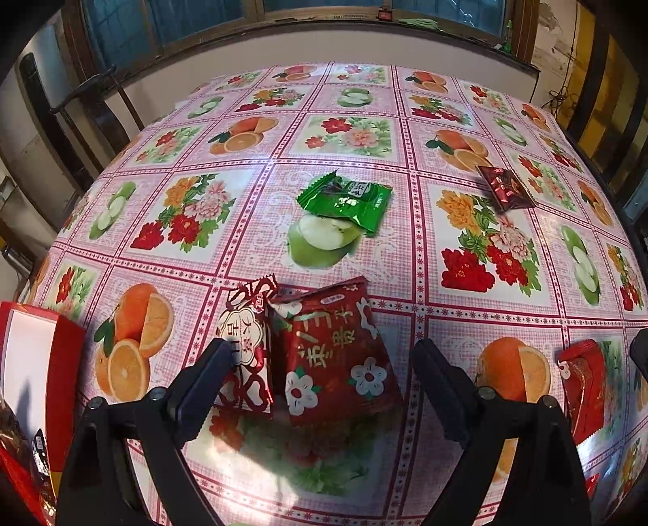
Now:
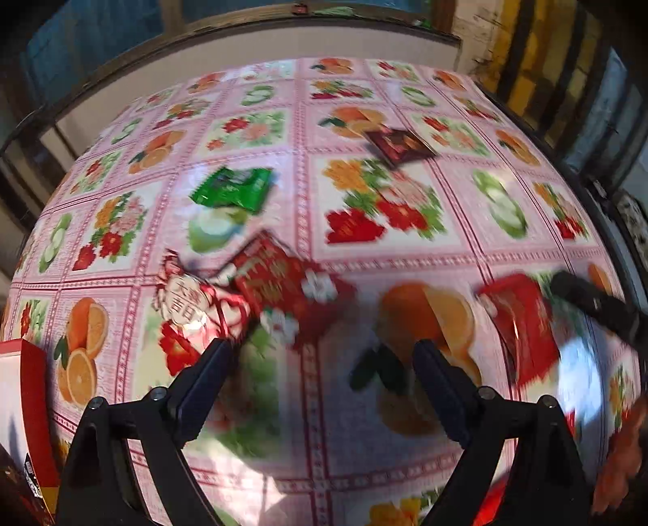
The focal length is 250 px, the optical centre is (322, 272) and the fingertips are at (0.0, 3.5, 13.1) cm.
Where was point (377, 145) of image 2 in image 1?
[489, 183]
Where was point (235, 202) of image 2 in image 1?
[350, 216]
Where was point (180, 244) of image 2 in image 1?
[276, 250]
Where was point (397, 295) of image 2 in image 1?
[497, 349]
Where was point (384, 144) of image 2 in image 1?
[496, 184]
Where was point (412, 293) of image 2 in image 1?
[509, 349]
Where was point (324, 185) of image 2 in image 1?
[438, 216]
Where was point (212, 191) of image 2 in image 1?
[322, 198]
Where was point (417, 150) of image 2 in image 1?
[520, 195]
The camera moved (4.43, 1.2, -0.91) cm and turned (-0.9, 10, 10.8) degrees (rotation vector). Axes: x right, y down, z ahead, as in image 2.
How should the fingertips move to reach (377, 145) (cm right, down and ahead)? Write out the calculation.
Match in image 1: (489, 183)
Lens distortion: too large to triangulate
Depth by eye: about 18.7 cm
Right of the camera: about 4.6 cm
Down from the camera: about -10.7 cm
From the fingertips = (right, down, depth) - fingertips = (4.6, -10.7, 18.7) - (0.0, 3.5, 13.1) = (4.6, -14.2, 5.6) cm
Between the fingers? no
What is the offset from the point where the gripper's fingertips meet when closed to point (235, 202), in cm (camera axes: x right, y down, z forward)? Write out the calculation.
Match in image 1: (350, 216)
Lens distortion: too large to triangulate
Depth by eye: about 15.9 cm
Right of the camera: about -6.0 cm
Down from the camera: about -4.8 cm
From the fingertips = (right, down, depth) - fingertips = (-6.0, -4.8, 15.9) - (0.0, 3.5, 13.1) = (-6.0, -8.3, 2.8) cm
Between the fingers? no
